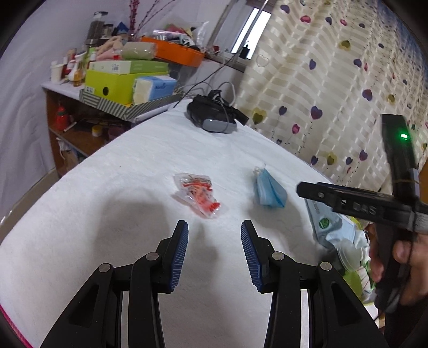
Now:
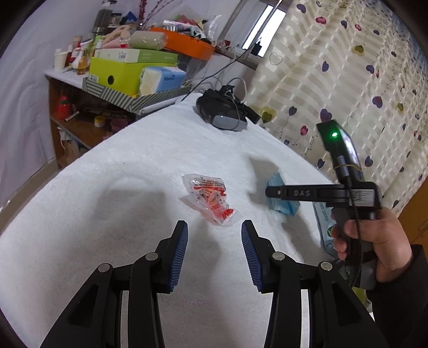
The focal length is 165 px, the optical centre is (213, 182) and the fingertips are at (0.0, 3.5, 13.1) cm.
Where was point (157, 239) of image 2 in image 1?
[156, 237]
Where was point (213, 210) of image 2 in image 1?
[201, 204]
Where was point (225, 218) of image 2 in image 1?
[212, 211]
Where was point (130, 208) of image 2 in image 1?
[127, 207]
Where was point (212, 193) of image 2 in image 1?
[199, 189]
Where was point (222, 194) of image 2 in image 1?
[209, 189]
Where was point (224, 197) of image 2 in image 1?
[211, 192]
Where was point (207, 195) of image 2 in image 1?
[195, 191]
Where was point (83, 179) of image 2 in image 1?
[84, 181]
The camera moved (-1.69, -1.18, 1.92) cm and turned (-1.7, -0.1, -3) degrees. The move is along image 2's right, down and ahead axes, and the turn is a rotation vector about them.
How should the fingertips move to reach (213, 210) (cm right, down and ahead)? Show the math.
In image 1: (201, 204)
Lens distortion: small
Corrected for the turn = (201, 204) rotated by (1.7, 0.1, 3) degrees = (200, 198)
Disparity in x = 200 - 213 = -13 px
Pixels from centre = 200 - 213 = -13 px
Depth = (focal length * move right - pixels from centre * move ahead) / disparity = (165 * (-1.69) - (-13) * 1.92) / (-13) = (-278.85 - (-24.96)) / (-13) = -253.89 / (-13) = 19.5 cm
Right of the camera = (x - centre x) * depth / focal length = (213 - 213) * 19.5 / 165 = 0.0 cm
Down from the camera = (y - centre y) * depth / focal length = (210 - 182) * 19.5 / 165 = 3.3 cm
Offset = (right, down, depth) - fingertips = (0.0, 3.3, 19.5) - (0.0, 3.5, 13.1) = (0.0, -0.2, 6.4) cm
If I closed now, would that point be between the fingertips? no
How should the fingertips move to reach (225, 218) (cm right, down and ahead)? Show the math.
In image 1: (212, 211)
Lens distortion: too large to triangulate
Depth by eye: about 19.5 cm
Right of the camera: about 1.5 cm
Down from the camera: about 4.4 cm
Offset = (right, down, depth) - fingertips = (1.5, 4.4, 19.5) - (0.0, 3.5, 13.1) = (1.5, 0.9, 6.4) cm
If I closed now, would that point be between the fingertips? no
